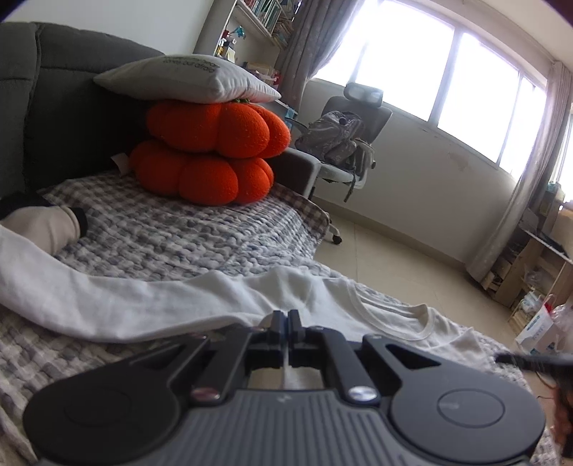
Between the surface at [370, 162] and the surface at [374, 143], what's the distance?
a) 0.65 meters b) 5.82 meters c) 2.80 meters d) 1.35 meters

a

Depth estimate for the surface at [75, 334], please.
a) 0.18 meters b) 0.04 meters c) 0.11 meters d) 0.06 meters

a

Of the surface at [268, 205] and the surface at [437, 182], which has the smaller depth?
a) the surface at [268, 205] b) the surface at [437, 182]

a

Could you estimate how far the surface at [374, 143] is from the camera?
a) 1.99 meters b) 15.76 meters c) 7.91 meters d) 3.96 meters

a

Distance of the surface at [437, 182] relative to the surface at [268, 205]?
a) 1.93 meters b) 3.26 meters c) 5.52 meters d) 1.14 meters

a

